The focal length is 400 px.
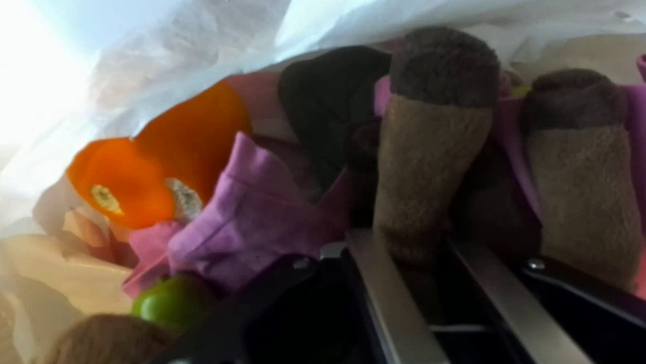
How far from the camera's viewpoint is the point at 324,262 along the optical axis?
0.12m

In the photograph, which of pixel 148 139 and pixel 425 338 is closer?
pixel 425 338

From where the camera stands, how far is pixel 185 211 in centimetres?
16.4

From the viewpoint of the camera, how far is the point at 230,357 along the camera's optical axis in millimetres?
81

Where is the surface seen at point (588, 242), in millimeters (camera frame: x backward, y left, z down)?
(-114, -74, 17)

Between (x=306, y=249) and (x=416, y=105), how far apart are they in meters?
0.06

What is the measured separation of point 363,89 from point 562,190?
90mm

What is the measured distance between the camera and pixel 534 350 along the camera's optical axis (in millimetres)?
78

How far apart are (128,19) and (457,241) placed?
0.18 m

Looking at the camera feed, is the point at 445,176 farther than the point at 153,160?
No

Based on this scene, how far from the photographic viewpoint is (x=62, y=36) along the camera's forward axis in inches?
8.06

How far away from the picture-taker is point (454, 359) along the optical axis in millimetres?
79

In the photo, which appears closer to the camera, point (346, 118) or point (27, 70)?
point (346, 118)

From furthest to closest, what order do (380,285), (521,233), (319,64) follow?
1. (319,64)
2. (521,233)
3. (380,285)

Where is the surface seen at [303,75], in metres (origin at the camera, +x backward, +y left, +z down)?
(-0.180, 0.009, -0.047)

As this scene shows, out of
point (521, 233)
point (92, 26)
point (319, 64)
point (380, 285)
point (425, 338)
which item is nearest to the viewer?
point (425, 338)

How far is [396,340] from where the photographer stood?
79mm

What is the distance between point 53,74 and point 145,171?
9.9 cm

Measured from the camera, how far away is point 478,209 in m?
0.13

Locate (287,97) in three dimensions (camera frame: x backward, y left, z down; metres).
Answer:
(-0.183, 0.016, -0.038)

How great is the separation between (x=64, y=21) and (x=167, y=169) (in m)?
0.11

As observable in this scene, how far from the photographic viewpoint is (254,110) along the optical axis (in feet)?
0.62

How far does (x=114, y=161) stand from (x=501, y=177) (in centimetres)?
14.1
